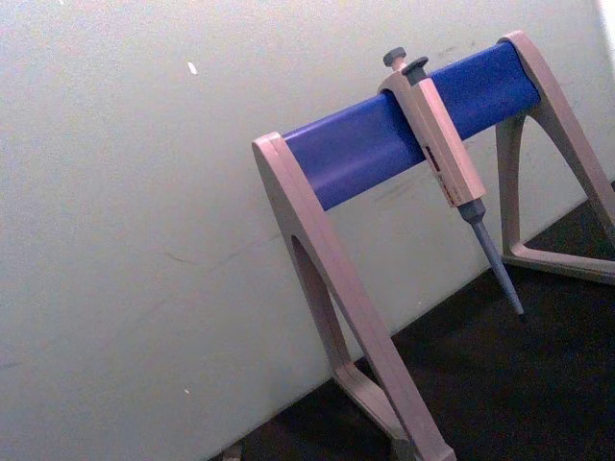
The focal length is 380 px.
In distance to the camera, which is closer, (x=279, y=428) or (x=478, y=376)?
(x=478, y=376)

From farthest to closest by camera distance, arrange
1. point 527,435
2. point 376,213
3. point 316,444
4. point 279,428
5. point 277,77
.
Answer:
point 376,213
point 277,77
point 279,428
point 316,444
point 527,435

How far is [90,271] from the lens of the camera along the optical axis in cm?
34.0

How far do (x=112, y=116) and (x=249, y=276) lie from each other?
0.632 ft

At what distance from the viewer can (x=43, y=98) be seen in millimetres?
302

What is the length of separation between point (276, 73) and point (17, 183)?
9.48 inches

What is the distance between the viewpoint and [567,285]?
0.976 ft

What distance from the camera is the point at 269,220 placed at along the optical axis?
386mm

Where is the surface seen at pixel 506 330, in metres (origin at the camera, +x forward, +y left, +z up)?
(0.286, -0.150, -0.081)

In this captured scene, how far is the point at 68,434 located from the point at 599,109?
0.726m

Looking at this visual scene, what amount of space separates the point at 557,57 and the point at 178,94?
45.0cm

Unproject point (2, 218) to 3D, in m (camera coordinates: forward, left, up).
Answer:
(0.309, 0.253, 0.005)

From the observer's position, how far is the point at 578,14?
0.460m

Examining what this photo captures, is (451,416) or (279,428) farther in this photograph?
(279,428)

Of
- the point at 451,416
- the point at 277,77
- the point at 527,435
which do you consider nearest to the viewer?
the point at 527,435

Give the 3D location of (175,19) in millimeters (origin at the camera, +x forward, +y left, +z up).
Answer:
(320, 114, 175)

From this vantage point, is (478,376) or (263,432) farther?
(263,432)

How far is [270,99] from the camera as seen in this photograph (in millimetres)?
362

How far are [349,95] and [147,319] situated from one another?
11.79 inches

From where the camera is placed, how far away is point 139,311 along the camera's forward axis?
14.24 inches

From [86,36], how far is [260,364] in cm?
34.7

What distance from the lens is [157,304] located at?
14.39 inches

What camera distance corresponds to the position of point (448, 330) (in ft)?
1.076
